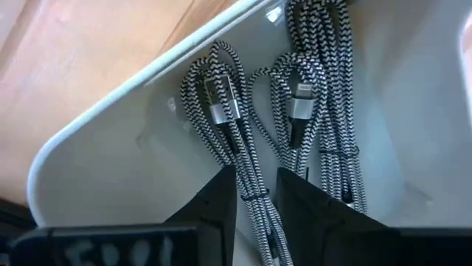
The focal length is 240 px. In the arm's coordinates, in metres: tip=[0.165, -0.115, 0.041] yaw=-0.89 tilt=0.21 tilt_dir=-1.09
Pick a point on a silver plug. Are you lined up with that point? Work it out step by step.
Silver plug: at (219, 113)
Going straight down, the gripper lands at: (247, 154)
Offset right in the image: about -0.015 m
Offset up in the image: about 0.023 m
Image right, in the arm's axes = (cos(yaw), sin(yaw)) = (cos(-0.89), sin(-0.89)) = (0.629, -0.777)
Image up, in the arm's axes = (-sin(yaw), cos(yaw)) = (0.777, 0.629)
Move = offset right * image right + offset up * image up = -0.015 * (0.629, -0.777) + 0.023 * (0.777, 0.629) = (0.008, 0.026) m
Target = tip + move = (0.165, -0.115) + (0.008, 0.026) = (0.173, -0.089) m
Length of the move = sqrt(0.008^2 + 0.026^2) = 0.027 m
Lined up (within 0.02 m)? 0.027 >= 0.02, so no
